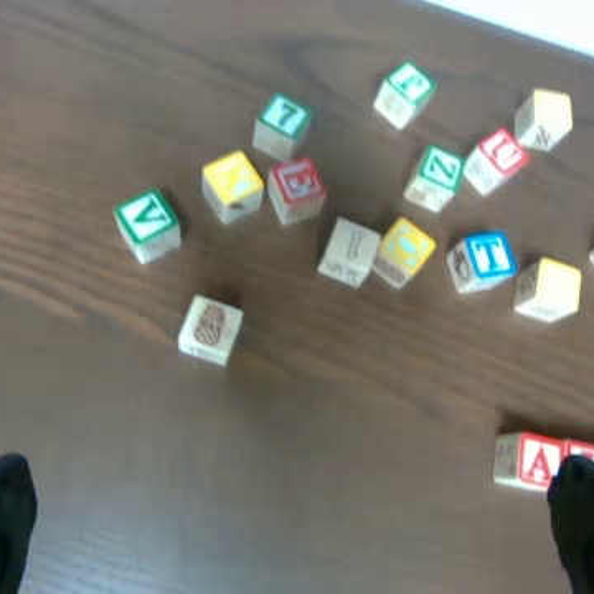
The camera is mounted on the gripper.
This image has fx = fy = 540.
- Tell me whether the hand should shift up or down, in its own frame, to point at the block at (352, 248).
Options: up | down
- down
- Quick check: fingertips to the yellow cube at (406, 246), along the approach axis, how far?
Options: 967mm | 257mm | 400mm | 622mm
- 257mm
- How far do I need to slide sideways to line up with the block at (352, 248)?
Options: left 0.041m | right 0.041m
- right 0.041m
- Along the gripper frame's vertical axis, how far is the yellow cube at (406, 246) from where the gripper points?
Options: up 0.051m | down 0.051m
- down 0.051m
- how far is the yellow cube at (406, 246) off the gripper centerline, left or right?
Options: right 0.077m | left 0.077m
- right 0.077m
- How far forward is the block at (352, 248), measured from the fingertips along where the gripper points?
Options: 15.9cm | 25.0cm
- 25.0cm
